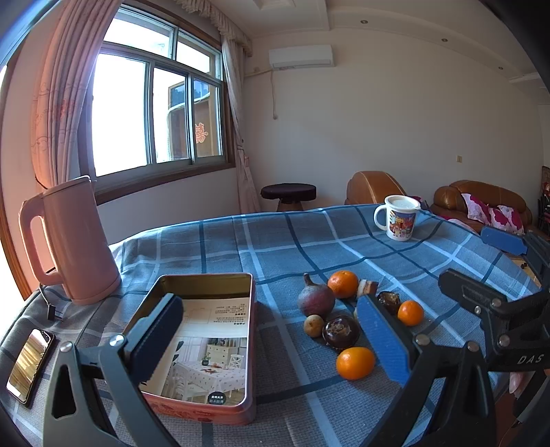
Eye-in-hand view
1. Guess how far the spot at <293, 95> is from the lens. No need to be exact.
2.1 m from the camera.
2. checking depth order, the spot at <201, 172> or the spot at <419, 187> nearer the camera?
That's the spot at <201, 172>.
3. Checking: how far is the spot at <246, 179> from my camera right now? No need to be exact.
2.4 m.
4. what is distance of the spot at <375, 82> to the camera
No need to be exact.
Its depth is about 1.8 m.
5. Is the camera closer to the spot at <368, 72> than to the spot at <310, 218>? Answer yes or no.
No.
